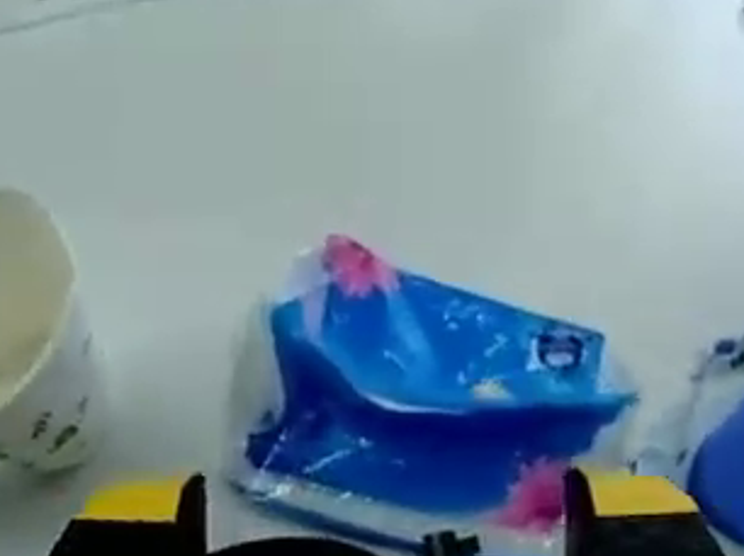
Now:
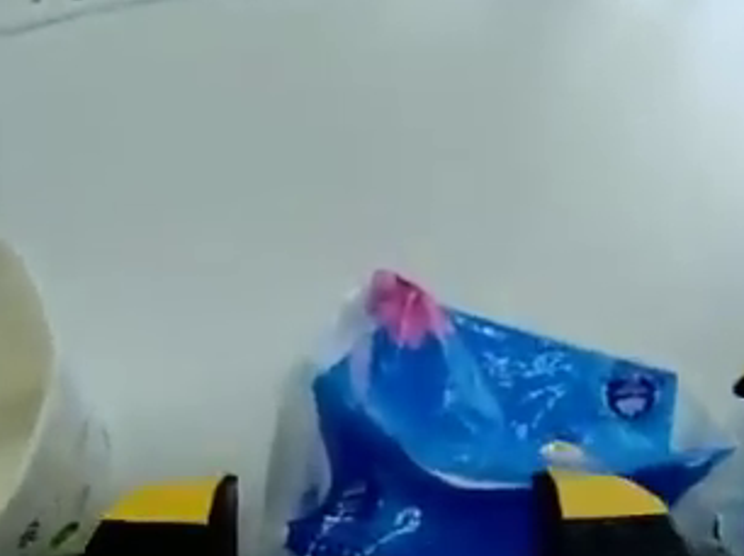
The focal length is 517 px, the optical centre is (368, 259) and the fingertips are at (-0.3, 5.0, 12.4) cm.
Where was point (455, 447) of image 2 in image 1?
[394, 381]
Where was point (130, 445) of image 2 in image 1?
[122, 364]
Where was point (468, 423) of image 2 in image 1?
[406, 363]
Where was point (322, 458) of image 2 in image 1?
[278, 385]
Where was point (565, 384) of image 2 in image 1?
[499, 337]
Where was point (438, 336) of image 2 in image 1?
[385, 290]
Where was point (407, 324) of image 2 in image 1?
[356, 278]
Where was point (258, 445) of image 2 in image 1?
[227, 375]
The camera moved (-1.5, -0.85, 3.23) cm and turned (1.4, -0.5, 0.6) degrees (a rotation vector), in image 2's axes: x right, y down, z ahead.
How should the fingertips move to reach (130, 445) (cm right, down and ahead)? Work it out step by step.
Match in image 1: (122, 364)
Lens distortion: too large to triangulate
Estimated depth ≈ 14.0 cm
Right of the camera ≈ -7.3 cm
Down from the camera ≈ 5.8 cm
Offset = (right, down, depth) - fingertips = (-7.3, 5.8, 14.0) - (-0.3, 5.0, 12.4) = (-7.0, 0.8, 1.6) cm
If I closed now, would that point be between the fingertips? no
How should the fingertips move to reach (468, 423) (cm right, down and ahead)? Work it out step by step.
Match in image 1: (406, 363)
Lens distortion: small
With the camera's turn undone = (406, 363) rotated by (-1.4, 0.5, -0.6) degrees = (412, 376)
Disparity in x = 412 - 468 = -56 px
Pixels from centre = 412 - 368 = 44 px
Depth = (focal length · move right - pixels from centre · move ahead) / disparity = (517 · (-1.5) - 44 · 3.23) / (-56) = (-775.5 - 142.12) / (-56) = -917.62 / (-56) = 16.4 cm
Right of the camera ≈ 3.3 cm
Down from the camera ≈ 5.5 cm
Offset = (right, down, depth) - fingertips = (3.3, 5.5, 16.4) - (-0.3, 5.0, 12.4) = (3.6, 0.5, 4.0) cm
If I closed now, would that point be between the fingertips? no
